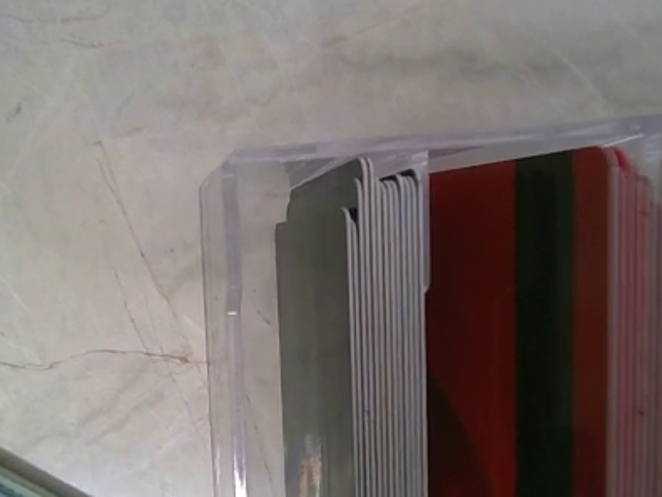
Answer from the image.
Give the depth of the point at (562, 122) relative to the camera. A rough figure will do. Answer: Roughly 0.15m.
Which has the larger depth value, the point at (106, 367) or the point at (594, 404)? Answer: The point at (106, 367).
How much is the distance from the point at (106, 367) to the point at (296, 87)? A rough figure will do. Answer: Roughly 0.08m.
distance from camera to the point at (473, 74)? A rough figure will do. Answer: Roughly 0.16m.
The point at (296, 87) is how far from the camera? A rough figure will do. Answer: Roughly 0.16m.
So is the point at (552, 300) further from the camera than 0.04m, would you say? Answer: Yes.
